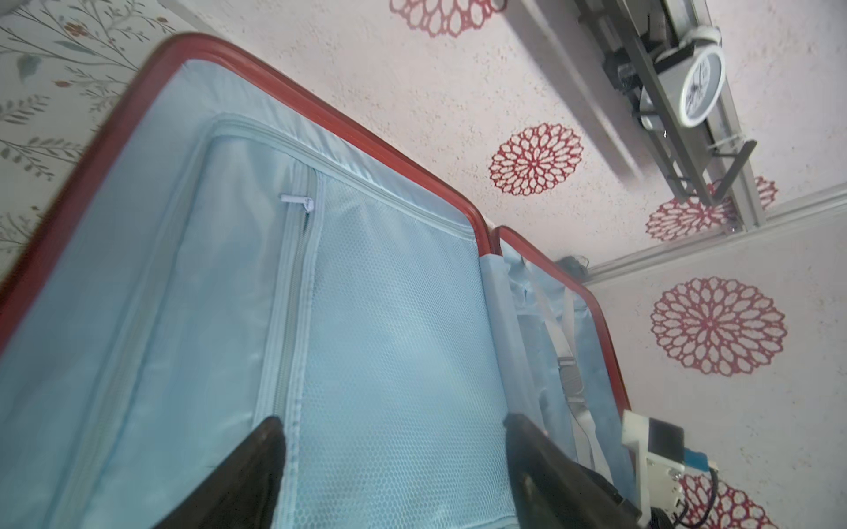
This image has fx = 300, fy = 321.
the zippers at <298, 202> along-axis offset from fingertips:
17 cm.
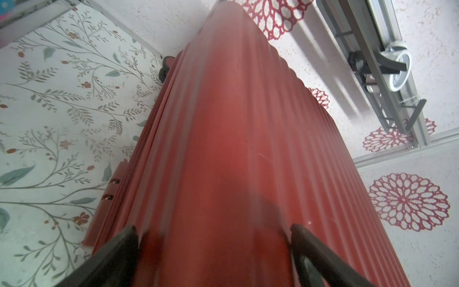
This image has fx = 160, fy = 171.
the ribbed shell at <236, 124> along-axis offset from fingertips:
5 cm.
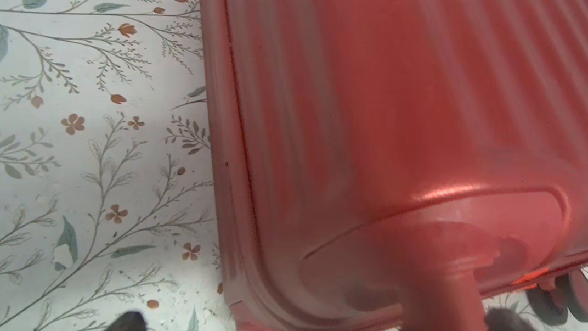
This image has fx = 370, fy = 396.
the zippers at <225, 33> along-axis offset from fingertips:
15 cm.
